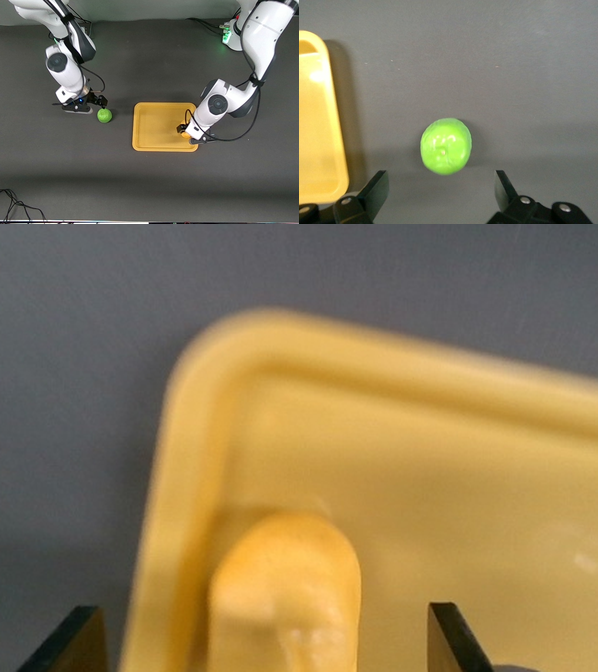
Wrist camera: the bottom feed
Question: Can you tell me the distance from the gripper's fingers to the potato at (x=284, y=633), in cm?
Answer: 1.9 centimetres

